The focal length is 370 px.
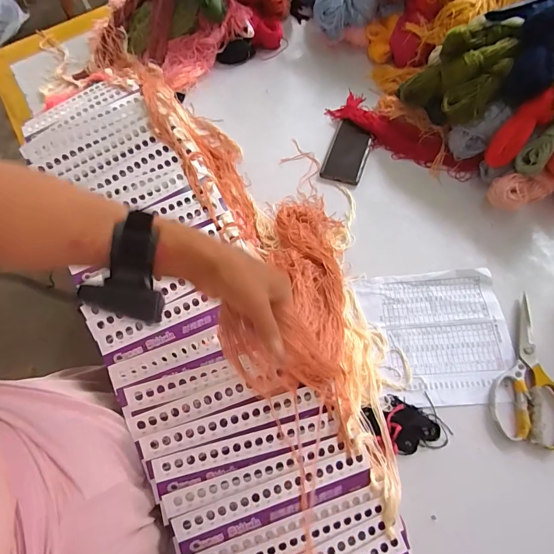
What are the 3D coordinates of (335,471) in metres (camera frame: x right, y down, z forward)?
(0.071, 0.238, 0.459)

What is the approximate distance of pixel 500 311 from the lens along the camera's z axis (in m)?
0.582

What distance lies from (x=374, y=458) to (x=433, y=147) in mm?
553

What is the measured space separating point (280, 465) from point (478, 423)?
287mm

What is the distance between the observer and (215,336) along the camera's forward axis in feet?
1.642

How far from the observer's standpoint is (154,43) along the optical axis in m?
0.835

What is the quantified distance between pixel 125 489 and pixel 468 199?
26.72 inches

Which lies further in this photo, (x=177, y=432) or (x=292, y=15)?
(x=292, y=15)

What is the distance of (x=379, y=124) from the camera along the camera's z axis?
0.723m

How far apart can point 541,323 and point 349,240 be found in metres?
0.321

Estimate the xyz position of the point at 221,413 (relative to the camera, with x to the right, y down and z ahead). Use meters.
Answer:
(-0.066, 0.163, 0.445)

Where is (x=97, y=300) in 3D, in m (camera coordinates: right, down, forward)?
(-0.159, 0.020, 0.330)

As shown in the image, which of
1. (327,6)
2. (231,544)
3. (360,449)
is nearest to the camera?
(231,544)

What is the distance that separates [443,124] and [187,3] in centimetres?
59.0

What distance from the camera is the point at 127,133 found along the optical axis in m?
0.613

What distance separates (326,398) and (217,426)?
5.42 inches

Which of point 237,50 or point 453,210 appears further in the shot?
point 237,50

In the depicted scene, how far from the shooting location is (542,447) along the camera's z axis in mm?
499

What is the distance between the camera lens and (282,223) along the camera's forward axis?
0.647 m

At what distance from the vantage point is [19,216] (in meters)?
0.291

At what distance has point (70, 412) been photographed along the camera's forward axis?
0.379 m

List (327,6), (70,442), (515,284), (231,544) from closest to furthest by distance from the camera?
(70,442)
(231,544)
(515,284)
(327,6)

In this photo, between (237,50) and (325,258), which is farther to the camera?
(237,50)
